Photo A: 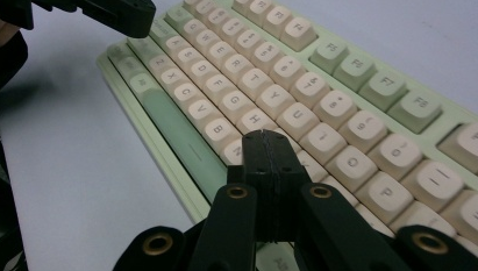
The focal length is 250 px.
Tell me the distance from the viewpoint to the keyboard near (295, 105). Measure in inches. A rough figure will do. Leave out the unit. 6
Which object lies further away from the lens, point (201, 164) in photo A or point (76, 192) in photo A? point (76, 192) in photo A
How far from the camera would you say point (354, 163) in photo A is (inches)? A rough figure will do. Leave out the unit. 5
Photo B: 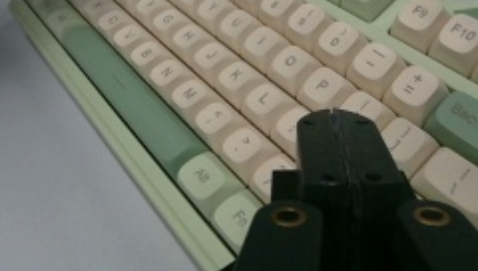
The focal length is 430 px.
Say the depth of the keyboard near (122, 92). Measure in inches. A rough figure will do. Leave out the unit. 8
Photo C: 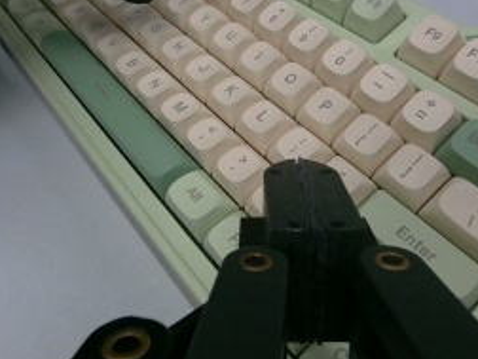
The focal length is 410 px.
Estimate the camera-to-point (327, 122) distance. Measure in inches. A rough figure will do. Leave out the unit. 6
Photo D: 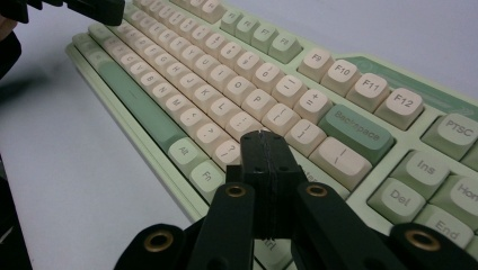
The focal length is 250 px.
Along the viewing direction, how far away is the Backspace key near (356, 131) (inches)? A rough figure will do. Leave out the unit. 5
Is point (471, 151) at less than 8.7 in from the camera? Yes.
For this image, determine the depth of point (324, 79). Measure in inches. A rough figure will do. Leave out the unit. 6
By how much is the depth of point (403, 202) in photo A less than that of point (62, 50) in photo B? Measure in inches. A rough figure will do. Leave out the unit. 5
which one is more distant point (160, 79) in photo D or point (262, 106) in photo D point (160, 79) in photo D
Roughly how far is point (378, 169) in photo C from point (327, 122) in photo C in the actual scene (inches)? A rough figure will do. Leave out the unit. 1
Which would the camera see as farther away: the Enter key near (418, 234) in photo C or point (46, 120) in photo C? point (46, 120) in photo C
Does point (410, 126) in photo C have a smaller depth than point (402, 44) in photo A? Yes.
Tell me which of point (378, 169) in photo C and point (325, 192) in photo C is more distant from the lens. point (378, 169) in photo C
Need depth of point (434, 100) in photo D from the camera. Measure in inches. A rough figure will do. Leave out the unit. 5
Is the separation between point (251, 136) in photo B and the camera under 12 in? Yes.
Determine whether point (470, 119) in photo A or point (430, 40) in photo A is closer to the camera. point (470, 119) in photo A
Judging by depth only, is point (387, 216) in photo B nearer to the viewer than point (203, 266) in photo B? Yes.
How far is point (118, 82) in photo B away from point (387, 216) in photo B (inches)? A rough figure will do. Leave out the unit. 6
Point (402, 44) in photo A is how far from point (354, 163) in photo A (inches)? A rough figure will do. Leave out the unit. 5
